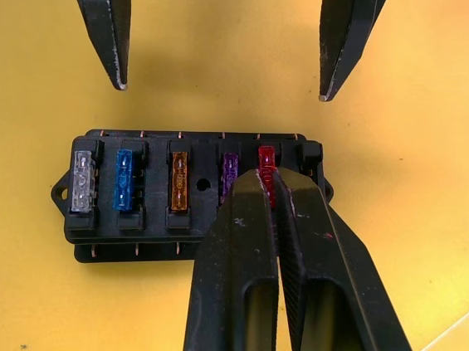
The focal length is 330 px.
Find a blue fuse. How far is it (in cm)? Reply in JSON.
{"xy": [123, 202], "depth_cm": 10.7}
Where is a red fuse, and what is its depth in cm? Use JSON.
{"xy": [266, 152], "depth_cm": 11.9}
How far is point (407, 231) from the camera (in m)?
0.142
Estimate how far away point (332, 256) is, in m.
0.062
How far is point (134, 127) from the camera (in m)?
0.138
